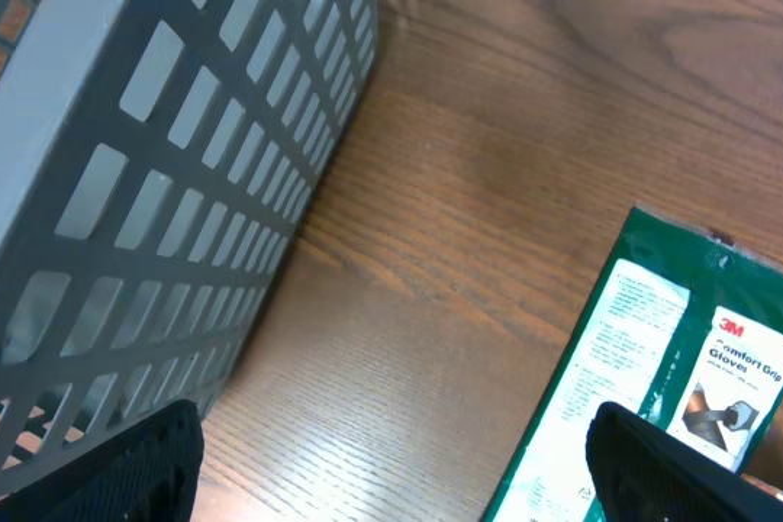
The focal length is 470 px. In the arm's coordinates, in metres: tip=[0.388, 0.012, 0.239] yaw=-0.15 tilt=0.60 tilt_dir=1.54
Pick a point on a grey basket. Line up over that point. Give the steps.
Grey basket: pixel (118, 210)
Where the gripper would land: (416, 357)
Offset right in the image ≈ -0.078 m
Offset up in the image ≈ 0.053 m
Image right, in the arm's axes = (cos(yaw), sin(yaw)) = (cos(-0.15), sin(-0.15)) = (0.989, -0.149)
Image up, in the arm's axes = (-sin(yaw), cos(yaw)) = (0.149, 0.989)
Move = offset right × image right + offset up × image up = -0.078 × (0.989, -0.149) + 0.053 × (0.149, 0.989) = (-0.069, 0.064) m
New position = tip + move = (0.388, 0.012) + (-0.069, 0.064) = (0.319, 0.076) m
Length of the move = √((-0.069)² + 0.064²) = 0.094 m
Lined up before moving (within 0.02 m)? 0.094 ≥ 0.02, so no
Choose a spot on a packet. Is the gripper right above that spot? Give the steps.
Packet: pixel (692, 340)
Where the gripper would land: (416, 357)
Offset right in the image ≈ 0.183 m
Offset up in the image ≈ 0.014 m
Image right, in the arm's axes = (cos(yaw), sin(yaw)) = (cos(-0.15), sin(-0.15)) = (0.989, -0.149)
Image up, in the arm's axes = (-sin(yaw), cos(yaw)) = (0.149, 0.989)
Move = offset right × image right + offset up × image up = 0.183 × (0.989, -0.149) + 0.014 × (0.149, 0.989) = (0.183, -0.013) m
New position = tip + move = (0.388, 0.012) + (0.183, -0.013) = (0.571, -0.001) m
Length of the move = √(0.183² + (-0.013)²) = 0.183 m
Lined up (within 0.02 m)? 0.183 ≥ 0.02, so no
